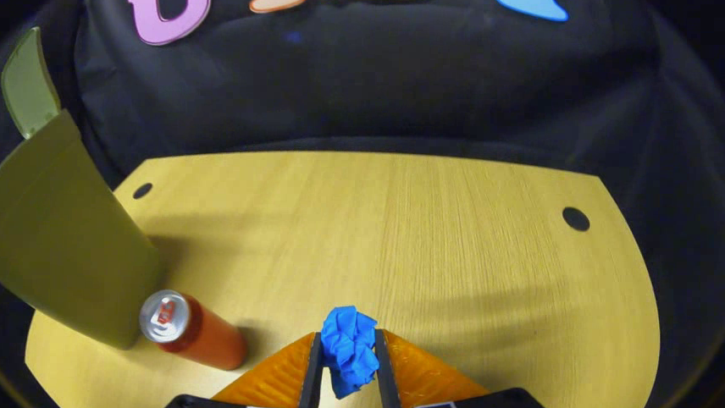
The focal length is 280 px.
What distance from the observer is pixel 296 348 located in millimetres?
112

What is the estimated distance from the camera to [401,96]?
1.680 ft

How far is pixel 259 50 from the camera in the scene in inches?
17.93

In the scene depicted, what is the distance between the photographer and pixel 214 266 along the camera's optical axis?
29.5 centimetres

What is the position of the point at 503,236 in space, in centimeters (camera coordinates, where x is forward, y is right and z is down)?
(31.0, 17.4, 3.9)

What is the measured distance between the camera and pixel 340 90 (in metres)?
0.520

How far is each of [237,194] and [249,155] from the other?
5.17 inches

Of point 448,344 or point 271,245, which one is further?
point 271,245

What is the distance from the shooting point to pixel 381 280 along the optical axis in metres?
0.275

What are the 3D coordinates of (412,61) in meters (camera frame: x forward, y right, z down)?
(0.449, 0.096, -0.302)

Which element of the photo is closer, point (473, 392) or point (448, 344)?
point (473, 392)

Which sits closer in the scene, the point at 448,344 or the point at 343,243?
the point at 448,344

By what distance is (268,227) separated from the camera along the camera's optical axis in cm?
34.4

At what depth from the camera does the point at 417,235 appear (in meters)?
0.321

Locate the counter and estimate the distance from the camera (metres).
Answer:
[451,248], 0.303 metres

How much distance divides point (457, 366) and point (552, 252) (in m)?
0.201

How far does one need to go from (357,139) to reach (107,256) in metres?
0.530

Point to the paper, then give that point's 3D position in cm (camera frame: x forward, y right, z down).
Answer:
(350,356), at (10.8, -0.4, 7.7)

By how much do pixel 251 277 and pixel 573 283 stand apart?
0.379 meters
